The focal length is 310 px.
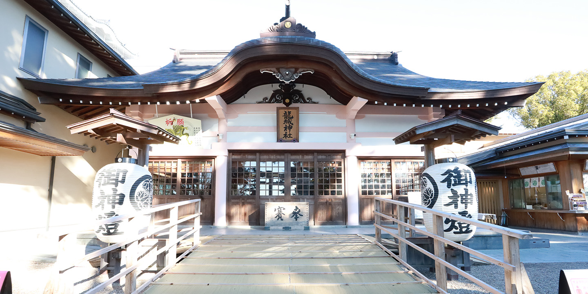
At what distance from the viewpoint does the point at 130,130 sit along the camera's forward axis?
5.18 meters

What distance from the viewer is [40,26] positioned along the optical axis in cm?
737

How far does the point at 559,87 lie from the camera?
18672 millimetres

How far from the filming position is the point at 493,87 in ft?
24.9

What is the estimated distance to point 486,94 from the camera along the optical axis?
719 cm

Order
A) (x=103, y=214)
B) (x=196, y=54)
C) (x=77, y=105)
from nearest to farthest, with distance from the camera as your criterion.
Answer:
1. (x=103, y=214)
2. (x=77, y=105)
3. (x=196, y=54)

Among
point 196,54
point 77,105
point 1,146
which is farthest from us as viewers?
point 196,54

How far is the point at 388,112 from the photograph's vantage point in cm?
863

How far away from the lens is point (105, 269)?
15.7 feet

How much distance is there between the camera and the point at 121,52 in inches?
1163

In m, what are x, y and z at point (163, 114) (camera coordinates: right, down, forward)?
(-3.60, -0.91, 8.45)

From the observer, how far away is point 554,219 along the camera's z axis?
29.5ft

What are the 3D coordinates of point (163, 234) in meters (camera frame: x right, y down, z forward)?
(-2.38, 1.59, 5.56)

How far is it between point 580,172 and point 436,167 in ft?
22.3

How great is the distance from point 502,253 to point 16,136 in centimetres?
970

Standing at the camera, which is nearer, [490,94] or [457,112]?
[457,112]

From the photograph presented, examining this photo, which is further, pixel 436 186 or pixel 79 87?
pixel 79 87

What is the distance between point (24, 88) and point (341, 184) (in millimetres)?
7953

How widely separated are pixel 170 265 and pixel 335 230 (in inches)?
171

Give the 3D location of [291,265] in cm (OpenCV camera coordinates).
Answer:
(-4, 169, 437)

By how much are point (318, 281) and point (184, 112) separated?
20.8ft

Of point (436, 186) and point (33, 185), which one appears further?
point (33, 185)

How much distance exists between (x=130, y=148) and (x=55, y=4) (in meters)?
4.26
